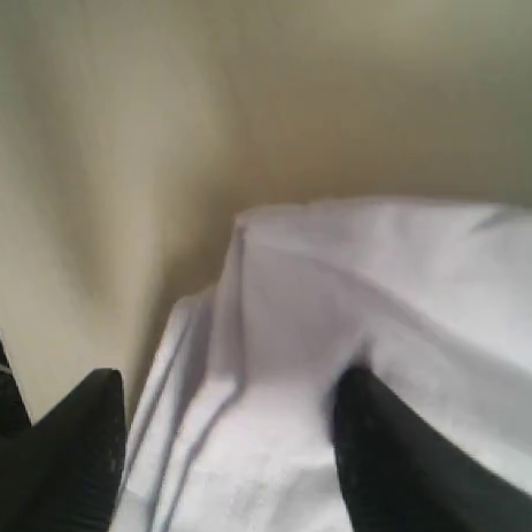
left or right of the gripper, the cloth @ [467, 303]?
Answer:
Right.
